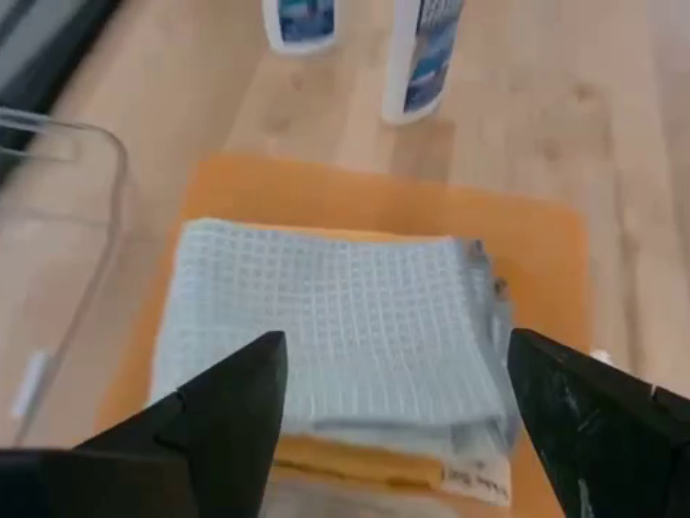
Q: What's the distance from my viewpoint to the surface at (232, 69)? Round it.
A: 43 centimetres.
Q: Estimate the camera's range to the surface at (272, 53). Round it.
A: 44 centimetres.
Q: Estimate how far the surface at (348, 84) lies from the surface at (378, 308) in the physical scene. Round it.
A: 25 centimetres.
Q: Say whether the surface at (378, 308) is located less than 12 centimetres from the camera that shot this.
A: No.
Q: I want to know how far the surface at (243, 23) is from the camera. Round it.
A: 46 centimetres.
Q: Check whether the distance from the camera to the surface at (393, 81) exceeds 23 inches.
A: No.
